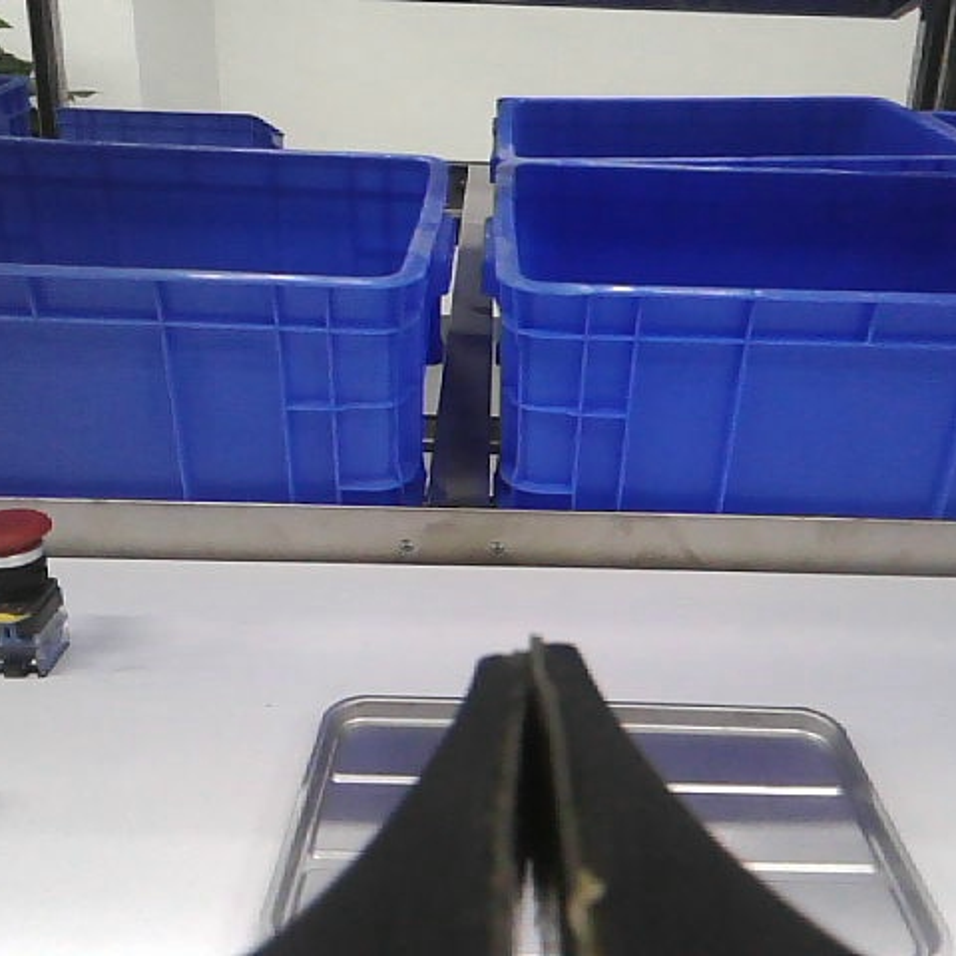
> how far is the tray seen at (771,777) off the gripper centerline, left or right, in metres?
The left-right offset of the tray seen at (771,777) with respect to the end effector is 0.107 m right.
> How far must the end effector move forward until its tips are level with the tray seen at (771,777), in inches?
The remaining forward travel before the fingers are even with the tray seen at (771,777) is 10.0 in.
